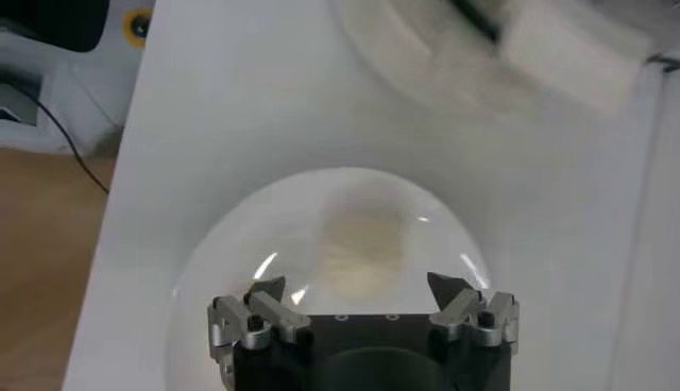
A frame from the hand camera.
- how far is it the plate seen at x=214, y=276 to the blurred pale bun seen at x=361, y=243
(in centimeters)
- In the real scene, the plate seen at x=214, y=276 and the blurred pale bun seen at x=361, y=243 are separated by 13.7 cm, point to point.
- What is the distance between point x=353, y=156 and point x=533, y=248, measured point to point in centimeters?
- The distance of point x=353, y=156 from point x=533, y=248 is about 23.8 cm.
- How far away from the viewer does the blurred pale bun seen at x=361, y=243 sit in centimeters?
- From where the picture was taken, the blurred pale bun seen at x=361, y=243 is about 33.9 cm away.
